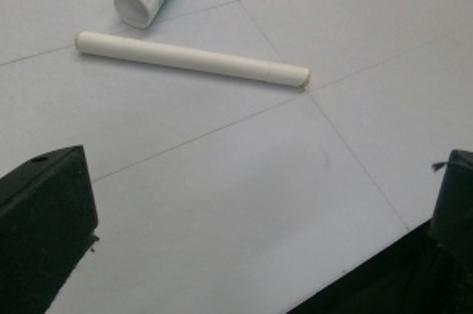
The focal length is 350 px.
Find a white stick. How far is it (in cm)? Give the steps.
Pixel: (106, 45)
Edges: (75, 40), (308, 78)
Span in pixels = √((308 - 75)² + (78 - 40)²) = 236 px
True span ≈ 14.5 cm
Distance = focal length · true span / span in pixels = 350 · 14.5 / 236 = 21.5 cm
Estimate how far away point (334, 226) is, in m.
0.195
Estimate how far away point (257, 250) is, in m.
0.183
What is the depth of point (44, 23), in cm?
21.8
